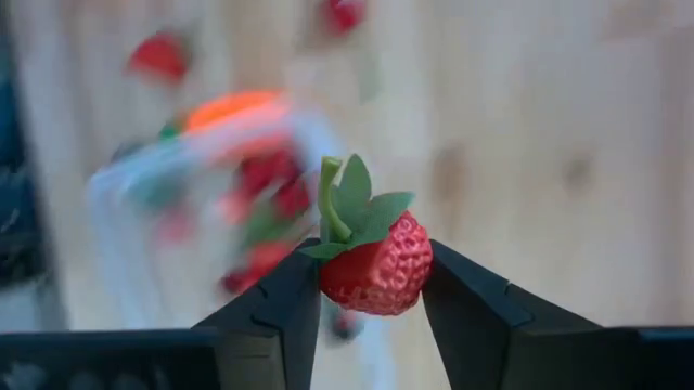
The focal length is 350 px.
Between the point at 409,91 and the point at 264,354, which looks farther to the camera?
the point at 409,91

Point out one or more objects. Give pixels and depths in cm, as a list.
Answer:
- strawberry (373,265): 8.5 cm

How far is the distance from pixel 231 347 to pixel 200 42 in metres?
0.274

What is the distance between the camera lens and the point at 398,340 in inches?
9.51

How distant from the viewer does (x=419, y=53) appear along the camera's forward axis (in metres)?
0.231

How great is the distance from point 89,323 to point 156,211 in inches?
5.92

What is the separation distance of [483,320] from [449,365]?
2.2cm

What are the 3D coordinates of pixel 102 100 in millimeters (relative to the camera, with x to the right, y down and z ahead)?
(-204, -80, 292)

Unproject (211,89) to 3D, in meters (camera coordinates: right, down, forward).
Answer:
(-0.099, -0.079, 0.258)

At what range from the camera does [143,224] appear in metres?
0.297

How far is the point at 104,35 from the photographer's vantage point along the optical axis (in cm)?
28.2

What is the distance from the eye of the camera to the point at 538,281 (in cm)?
22.2

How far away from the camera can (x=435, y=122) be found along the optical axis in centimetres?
23.4

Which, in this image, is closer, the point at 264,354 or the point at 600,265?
the point at 264,354

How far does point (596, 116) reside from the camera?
0.206 metres

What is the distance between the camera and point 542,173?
8.54 inches

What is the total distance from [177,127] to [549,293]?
0.942ft

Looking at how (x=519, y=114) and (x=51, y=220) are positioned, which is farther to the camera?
(x=51, y=220)
